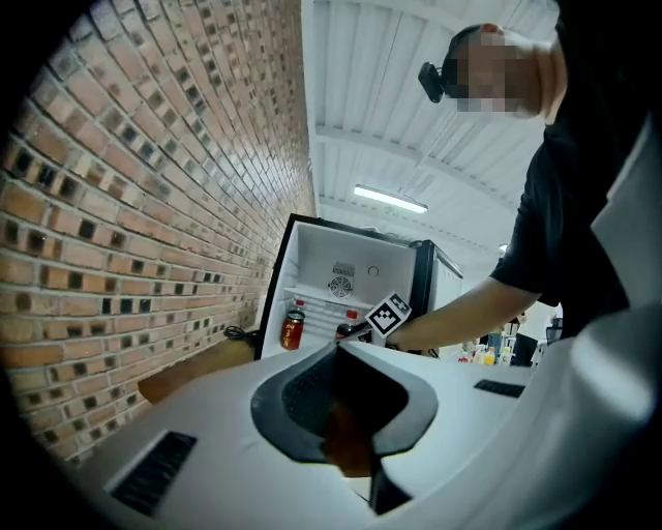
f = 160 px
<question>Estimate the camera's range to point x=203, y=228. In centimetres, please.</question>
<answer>Looks like 54.7 centimetres.</answer>
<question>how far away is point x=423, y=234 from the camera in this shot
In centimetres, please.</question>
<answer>Roughly 352.0 centimetres from the viewpoint.</answer>
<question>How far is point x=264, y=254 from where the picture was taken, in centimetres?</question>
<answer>Close to 123.9 centimetres.</answer>
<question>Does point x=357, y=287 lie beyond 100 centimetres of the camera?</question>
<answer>no</answer>
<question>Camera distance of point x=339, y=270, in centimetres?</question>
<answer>About 65.0 centimetres.</answer>
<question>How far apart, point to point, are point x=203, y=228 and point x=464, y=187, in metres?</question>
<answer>Somewhere around 2.911 metres.</answer>
